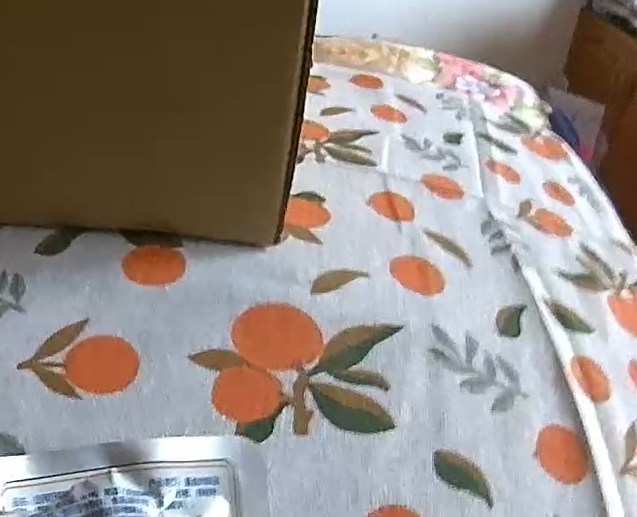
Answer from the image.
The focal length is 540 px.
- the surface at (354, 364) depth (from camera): 157 mm
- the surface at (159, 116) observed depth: 150 mm
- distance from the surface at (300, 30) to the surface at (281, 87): 18 mm
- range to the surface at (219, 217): 177 mm
